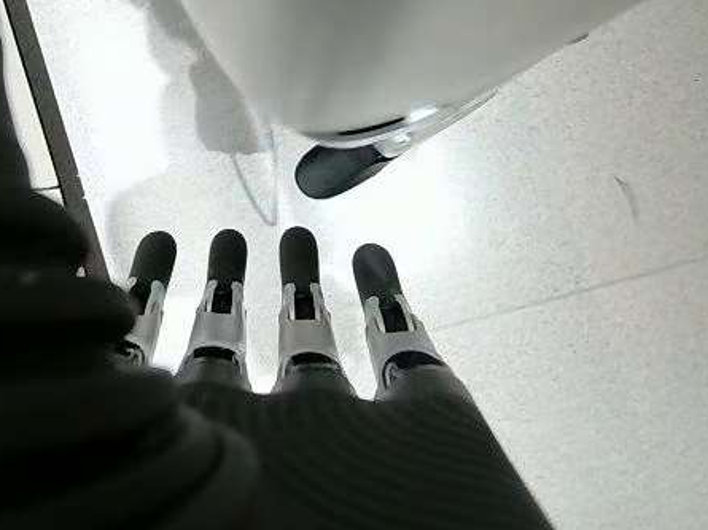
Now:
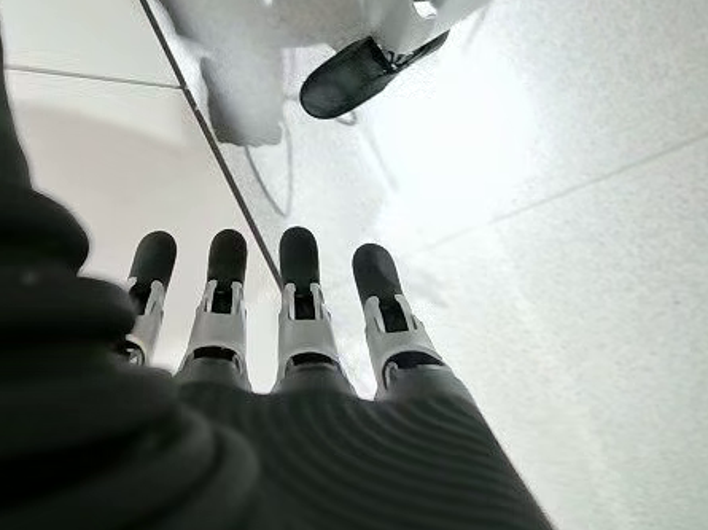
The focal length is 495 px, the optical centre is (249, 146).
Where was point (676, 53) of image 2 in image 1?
[515, 225]
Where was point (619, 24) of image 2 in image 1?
[469, 191]
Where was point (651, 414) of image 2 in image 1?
out of view
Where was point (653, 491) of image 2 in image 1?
out of view
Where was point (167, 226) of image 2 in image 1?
out of view
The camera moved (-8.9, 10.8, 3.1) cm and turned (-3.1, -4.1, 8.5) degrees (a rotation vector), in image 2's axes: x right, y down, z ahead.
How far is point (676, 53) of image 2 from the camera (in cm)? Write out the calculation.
Match in image 1: (515, 225)
Lens distortion: too large to triangulate
Depth: about 53.8 cm
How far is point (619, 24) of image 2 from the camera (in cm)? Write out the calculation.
Match in image 1: (469, 191)
Lens distortion: too large to triangulate
Depth: about 54.6 cm
